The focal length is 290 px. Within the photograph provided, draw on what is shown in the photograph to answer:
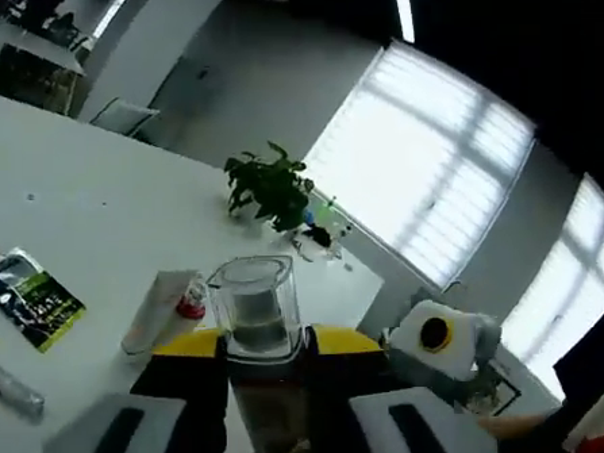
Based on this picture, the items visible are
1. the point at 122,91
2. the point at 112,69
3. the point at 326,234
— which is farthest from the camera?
the point at 122,91

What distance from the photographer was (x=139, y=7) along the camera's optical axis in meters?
1.771

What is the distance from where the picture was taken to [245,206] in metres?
1.122

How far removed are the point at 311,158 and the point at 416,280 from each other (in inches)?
59.31

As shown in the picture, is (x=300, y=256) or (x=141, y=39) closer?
(x=300, y=256)

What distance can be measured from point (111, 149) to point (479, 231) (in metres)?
2.669

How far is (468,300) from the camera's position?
2.138m

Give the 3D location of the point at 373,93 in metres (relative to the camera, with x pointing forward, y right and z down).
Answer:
(2.511, 0.729, -1.259)

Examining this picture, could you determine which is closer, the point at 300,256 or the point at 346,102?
the point at 300,256

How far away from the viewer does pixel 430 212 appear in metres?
2.357

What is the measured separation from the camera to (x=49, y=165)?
49.3 centimetres

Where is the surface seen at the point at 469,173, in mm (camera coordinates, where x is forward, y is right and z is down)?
(2226, 1523, -424)

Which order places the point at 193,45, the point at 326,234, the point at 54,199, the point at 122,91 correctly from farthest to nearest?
the point at 193,45 > the point at 122,91 > the point at 326,234 > the point at 54,199

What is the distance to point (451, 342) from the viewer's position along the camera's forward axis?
17.5cm

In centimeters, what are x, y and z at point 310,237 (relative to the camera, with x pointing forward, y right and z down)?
(169.3, 4.8, 6.4)

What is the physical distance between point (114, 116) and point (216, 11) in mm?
3252

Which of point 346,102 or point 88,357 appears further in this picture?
point 346,102

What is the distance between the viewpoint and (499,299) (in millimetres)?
2042

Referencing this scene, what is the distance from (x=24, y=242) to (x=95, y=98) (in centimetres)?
264.4

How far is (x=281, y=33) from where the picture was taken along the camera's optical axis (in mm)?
2766

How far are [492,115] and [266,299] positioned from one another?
291.7 cm

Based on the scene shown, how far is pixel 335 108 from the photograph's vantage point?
102.06 inches

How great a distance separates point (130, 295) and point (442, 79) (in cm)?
293.1
